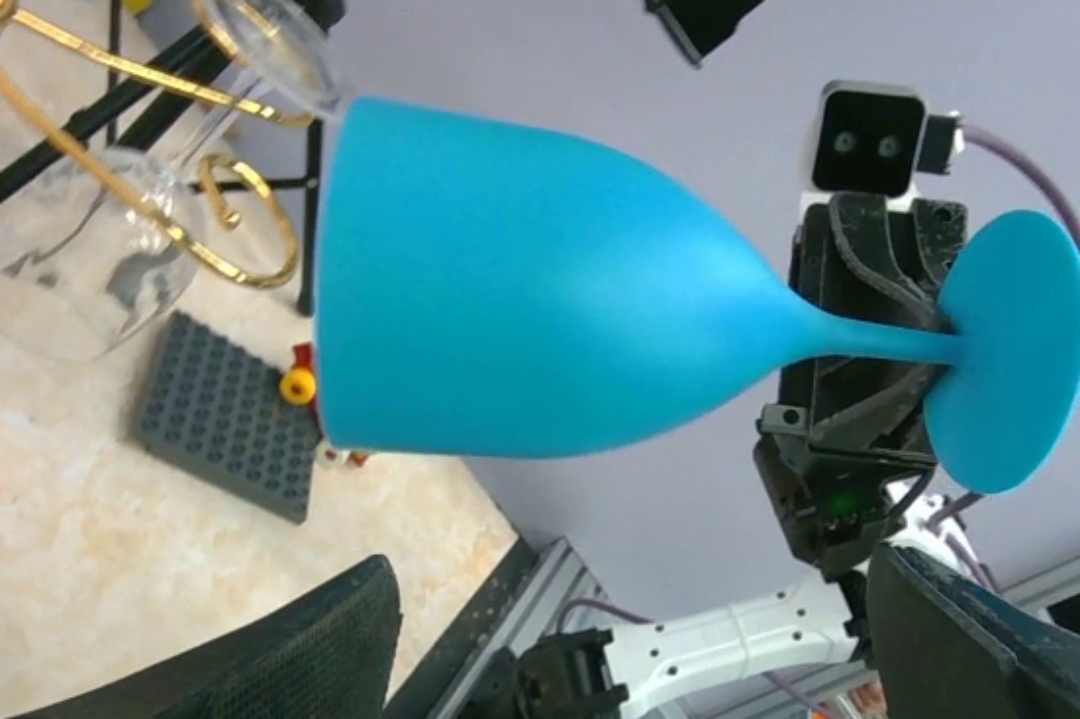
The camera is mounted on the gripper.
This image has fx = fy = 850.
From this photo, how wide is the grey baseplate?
13.6 cm
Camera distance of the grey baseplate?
63.4 cm
